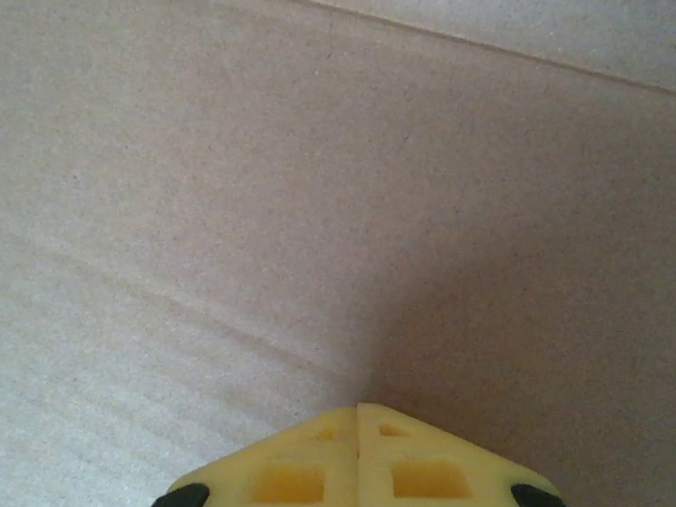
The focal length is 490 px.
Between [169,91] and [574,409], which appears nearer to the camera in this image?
[574,409]

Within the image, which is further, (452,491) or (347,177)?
(347,177)

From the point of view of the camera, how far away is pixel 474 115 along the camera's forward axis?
0.310 feet

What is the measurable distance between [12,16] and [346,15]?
0.287 ft

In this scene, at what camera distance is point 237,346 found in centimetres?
10.5

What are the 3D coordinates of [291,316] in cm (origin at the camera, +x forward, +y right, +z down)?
(10.2, -1.0, 1.3)

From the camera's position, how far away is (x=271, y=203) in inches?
4.11

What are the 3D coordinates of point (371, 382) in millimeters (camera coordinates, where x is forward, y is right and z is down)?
(98, 7, 26)

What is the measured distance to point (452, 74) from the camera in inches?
3.77

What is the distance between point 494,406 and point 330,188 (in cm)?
5.4

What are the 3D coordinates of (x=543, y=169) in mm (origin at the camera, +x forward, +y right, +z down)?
(91, 39, -16)

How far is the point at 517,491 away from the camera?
6.1 centimetres

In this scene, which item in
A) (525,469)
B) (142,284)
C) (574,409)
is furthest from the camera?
(142,284)

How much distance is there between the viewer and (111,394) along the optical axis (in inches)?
4.43

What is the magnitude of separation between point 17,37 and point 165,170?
0.183 ft

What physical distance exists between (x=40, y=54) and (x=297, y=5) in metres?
0.067

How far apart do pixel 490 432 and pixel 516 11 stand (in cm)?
8.1

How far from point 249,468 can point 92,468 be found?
0.066 meters

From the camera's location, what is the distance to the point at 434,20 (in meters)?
0.097

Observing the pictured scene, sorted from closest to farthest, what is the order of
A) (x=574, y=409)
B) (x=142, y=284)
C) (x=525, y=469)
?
(x=525, y=469), (x=574, y=409), (x=142, y=284)

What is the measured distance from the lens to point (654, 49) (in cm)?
8.7

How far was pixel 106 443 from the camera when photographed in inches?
4.42

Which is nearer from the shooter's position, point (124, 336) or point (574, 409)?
point (574, 409)
